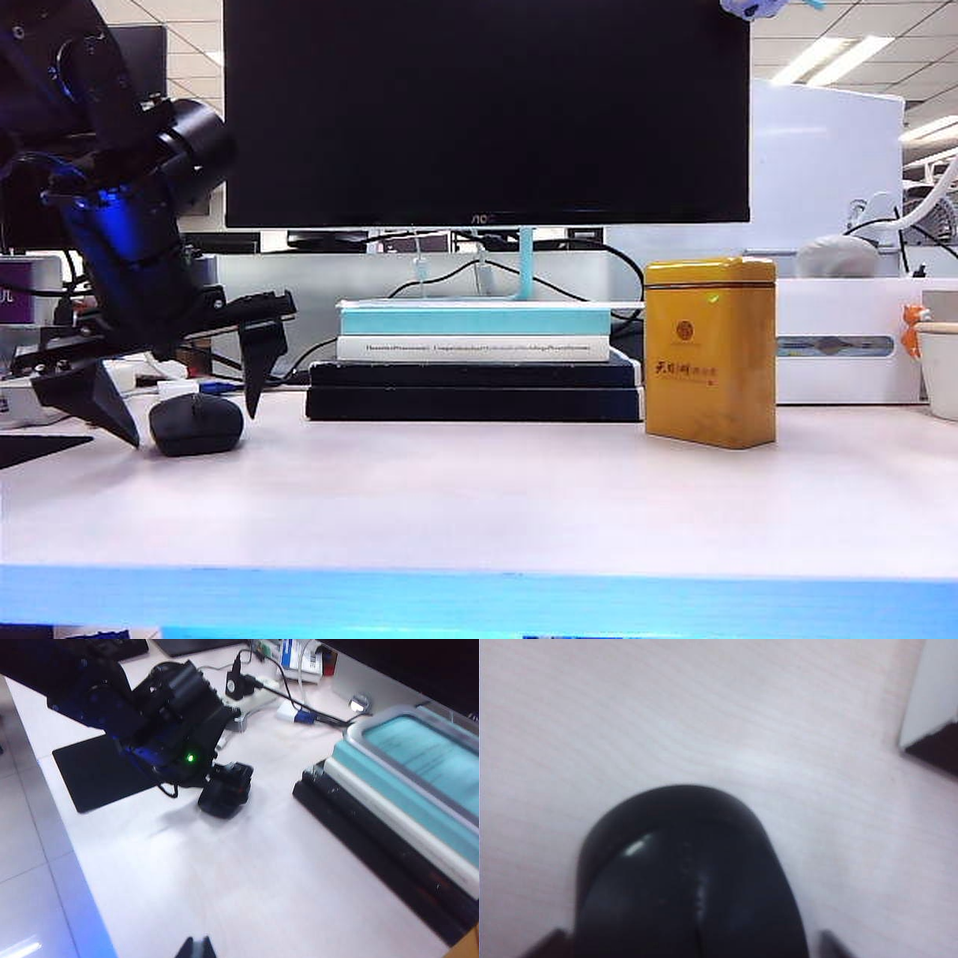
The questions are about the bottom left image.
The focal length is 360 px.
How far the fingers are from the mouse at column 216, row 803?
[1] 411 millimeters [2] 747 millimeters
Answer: [1]
